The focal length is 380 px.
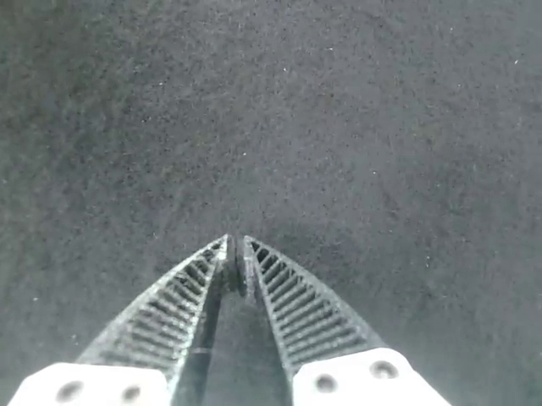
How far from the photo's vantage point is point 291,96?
0.164 m

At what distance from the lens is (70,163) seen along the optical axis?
0.144m

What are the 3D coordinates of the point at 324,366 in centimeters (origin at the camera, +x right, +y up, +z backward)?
(1.1, -3.3, -7.5)

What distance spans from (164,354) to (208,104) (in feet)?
0.341

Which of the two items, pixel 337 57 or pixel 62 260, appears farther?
pixel 337 57

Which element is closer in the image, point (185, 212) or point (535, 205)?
point (185, 212)

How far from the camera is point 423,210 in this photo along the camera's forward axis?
0.167m

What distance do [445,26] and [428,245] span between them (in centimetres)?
10.5

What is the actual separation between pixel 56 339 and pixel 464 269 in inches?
6.40

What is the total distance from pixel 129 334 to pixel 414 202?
0.128m

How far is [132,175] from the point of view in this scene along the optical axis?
5.80 inches

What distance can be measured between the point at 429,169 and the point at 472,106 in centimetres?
3.9

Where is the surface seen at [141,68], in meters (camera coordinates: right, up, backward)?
(-0.050, 0.051, -0.154)

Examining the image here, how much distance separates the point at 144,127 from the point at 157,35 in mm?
40

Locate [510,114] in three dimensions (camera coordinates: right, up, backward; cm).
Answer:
(11.5, 3.9, -18.2)

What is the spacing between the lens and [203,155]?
153mm

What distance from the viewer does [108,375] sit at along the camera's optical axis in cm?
7.2

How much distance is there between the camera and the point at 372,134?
0.551 ft

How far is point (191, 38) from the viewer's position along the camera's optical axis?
16.0cm

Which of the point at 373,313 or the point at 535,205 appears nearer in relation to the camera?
the point at 373,313

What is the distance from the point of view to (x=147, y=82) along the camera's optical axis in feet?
0.505
